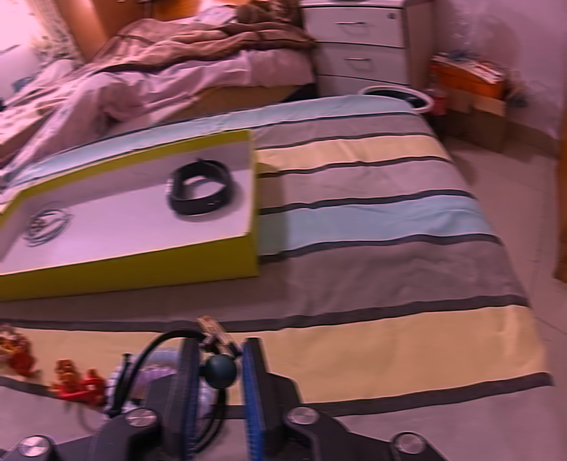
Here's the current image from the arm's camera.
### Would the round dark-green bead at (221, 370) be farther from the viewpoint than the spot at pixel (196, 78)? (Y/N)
N

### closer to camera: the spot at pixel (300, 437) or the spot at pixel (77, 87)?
the spot at pixel (300, 437)

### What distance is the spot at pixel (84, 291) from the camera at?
21.7 cm

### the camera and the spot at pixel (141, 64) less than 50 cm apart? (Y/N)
N

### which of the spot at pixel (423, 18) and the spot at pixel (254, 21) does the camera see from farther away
the spot at pixel (254, 21)

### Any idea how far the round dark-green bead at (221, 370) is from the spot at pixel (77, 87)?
91.5 cm

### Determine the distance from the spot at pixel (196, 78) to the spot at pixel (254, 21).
51.8 cm

